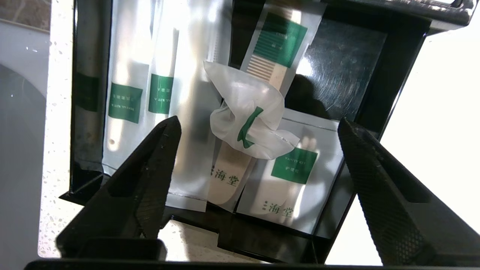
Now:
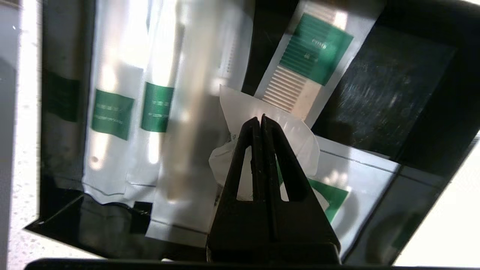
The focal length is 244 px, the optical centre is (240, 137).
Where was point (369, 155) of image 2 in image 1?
[331, 122]
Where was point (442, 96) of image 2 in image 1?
[380, 70]
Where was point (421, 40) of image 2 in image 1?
[359, 28]
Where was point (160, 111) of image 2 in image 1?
[163, 97]
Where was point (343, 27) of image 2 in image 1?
[299, 22]
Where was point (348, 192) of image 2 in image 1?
[317, 154]
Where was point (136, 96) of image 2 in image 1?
[144, 87]
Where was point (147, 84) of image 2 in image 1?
[152, 75]
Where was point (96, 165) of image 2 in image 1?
[112, 146]
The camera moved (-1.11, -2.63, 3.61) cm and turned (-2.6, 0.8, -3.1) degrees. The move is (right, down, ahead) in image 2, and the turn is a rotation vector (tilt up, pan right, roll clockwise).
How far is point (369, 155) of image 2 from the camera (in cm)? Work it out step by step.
Same point in image 1: (331, 122)
Lens distortion: small
Corrected for the turn = (331, 122) rotated by (2.6, -0.8, 3.1) degrees = (328, 116)
Parallax in x = 328 - 369 = -41 px
Pixels from centre = 328 - 240 = 88 px
Depth = (focal length × move right - pixels from centre × move ahead) / parallax = (244 × (-1.11) - 88 × 3.61) / (-41) = (-270.84 - 317.68) / (-41) = -588.52 / (-41) = 14.4 cm
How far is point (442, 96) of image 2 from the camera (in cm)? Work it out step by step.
Same point in image 1: (380, 70)
Lens distortion: small
Corrected for the turn = (380, 70) rotated by (2.6, -0.8, 3.1) degrees = (381, 66)
Parallax in x = 381 - 442 = -61 px
Pixels from centre = 381 - 240 = 141 px
Depth = (focal length × move right - pixels from centre × move ahead) / parallax = (244 × (-1.11) - 141 × 3.61) / (-61) = (-270.84 - 509.01) / (-61) = -779.85 / (-61) = 12.8 cm
